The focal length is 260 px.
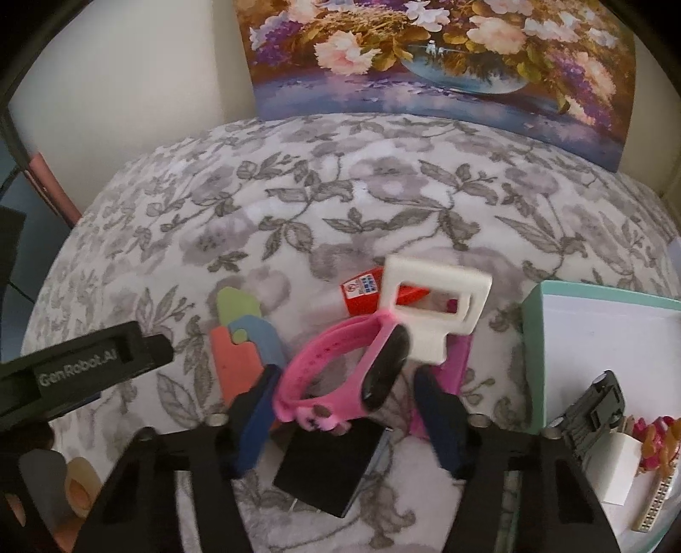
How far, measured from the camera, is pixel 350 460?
0.098 m

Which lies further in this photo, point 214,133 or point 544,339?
point 214,133

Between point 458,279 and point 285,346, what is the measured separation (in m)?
0.106

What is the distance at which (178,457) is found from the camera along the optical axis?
0.188ft

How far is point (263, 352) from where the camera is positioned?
137 millimetres

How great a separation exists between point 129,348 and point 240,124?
0.435 m

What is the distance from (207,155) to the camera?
1.020 ft

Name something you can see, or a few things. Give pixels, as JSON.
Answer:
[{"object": "pink watch", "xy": [341, 374]}]

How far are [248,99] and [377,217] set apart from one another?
1.355 feet

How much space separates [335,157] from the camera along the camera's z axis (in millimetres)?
243

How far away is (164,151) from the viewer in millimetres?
388

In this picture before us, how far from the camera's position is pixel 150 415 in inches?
5.56

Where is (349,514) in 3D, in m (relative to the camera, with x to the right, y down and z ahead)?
(0.002, 0.115, 0.104)

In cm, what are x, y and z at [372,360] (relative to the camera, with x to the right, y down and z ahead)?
(1.1, 2.4, 10.1)

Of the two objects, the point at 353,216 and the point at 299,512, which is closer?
the point at 299,512

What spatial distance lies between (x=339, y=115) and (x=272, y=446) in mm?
390

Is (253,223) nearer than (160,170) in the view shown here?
Yes

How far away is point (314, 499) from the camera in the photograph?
0.301 feet
